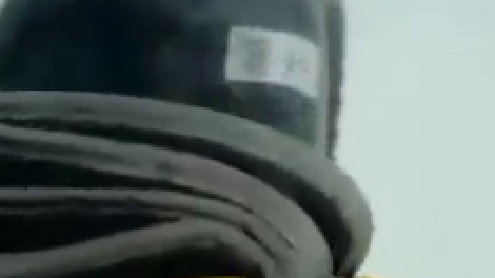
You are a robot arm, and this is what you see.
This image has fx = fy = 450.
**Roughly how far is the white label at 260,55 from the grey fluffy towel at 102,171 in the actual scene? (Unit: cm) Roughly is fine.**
about 12 cm

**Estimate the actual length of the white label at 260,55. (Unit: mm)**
about 49 mm

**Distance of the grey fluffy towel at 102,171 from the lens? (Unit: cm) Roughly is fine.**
about 11 cm

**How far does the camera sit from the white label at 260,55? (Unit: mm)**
about 224 mm

